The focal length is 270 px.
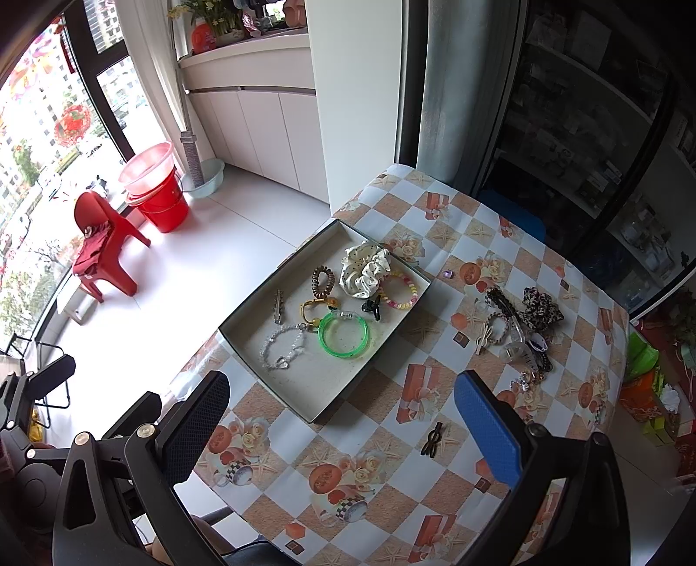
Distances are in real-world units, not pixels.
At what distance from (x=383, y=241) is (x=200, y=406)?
46.6cm

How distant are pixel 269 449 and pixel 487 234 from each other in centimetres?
58.3

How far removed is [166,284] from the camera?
3.909 ft

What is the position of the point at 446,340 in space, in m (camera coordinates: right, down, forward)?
(0.173, 0.072, 0.412)

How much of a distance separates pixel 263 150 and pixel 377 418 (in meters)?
1.297

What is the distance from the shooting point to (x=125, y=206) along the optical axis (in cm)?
127.0

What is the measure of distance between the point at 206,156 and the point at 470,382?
191.5cm

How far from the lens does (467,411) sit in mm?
97

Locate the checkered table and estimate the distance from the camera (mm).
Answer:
(391, 440), 348 mm

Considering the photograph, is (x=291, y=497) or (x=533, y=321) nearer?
(x=291, y=497)

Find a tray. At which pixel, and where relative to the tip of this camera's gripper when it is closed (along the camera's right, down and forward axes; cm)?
(244, 325), offset (-16.6, 1.1, 30.5)

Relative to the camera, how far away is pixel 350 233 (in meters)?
0.493

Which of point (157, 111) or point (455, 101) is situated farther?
point (157, 111)

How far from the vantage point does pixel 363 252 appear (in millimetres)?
437

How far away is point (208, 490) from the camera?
767mm

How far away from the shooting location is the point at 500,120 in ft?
1.923

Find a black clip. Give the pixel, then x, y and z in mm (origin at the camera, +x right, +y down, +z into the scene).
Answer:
(431, 440), at (135, 213, 341)

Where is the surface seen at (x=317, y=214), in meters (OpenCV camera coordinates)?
(-0.117, -0.411, 1.301)

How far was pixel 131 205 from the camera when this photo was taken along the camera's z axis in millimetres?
1089

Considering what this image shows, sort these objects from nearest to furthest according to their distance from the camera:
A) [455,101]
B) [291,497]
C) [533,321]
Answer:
[291,497] < [533,321] < [455,101]
